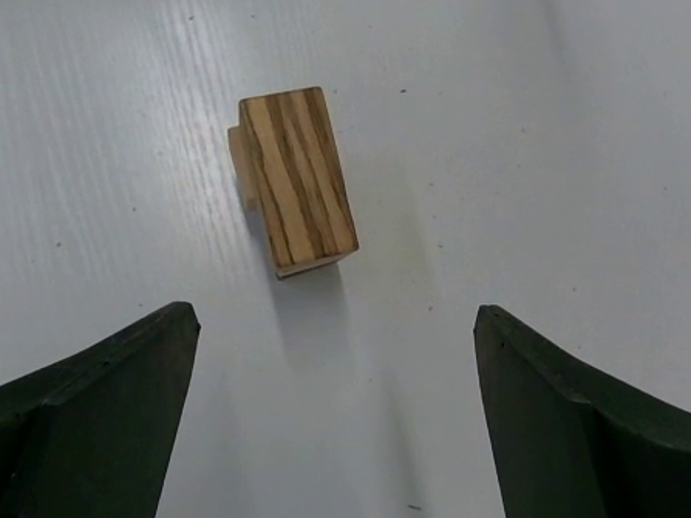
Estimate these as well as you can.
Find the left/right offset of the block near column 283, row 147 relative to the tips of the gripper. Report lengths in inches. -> 0.8 inches left or so.
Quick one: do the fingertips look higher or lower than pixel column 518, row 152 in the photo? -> The fingertips are lower in the photo.
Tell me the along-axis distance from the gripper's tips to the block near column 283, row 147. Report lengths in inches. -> Roughly 3.0 inches.
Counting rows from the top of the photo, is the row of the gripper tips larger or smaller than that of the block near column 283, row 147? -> The row number is larger for the gripper tips.
